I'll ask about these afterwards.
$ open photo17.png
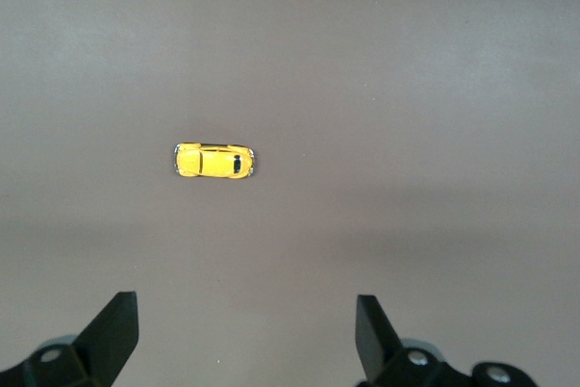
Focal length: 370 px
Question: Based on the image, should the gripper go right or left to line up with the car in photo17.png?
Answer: left

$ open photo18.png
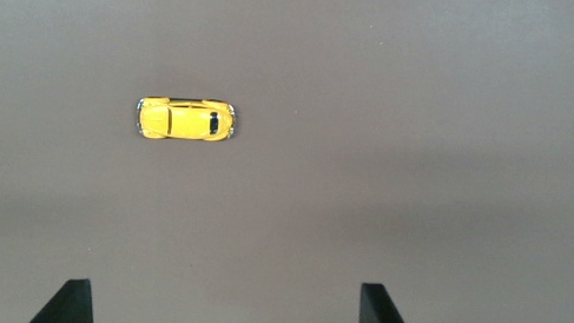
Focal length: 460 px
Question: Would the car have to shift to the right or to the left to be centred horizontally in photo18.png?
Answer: right

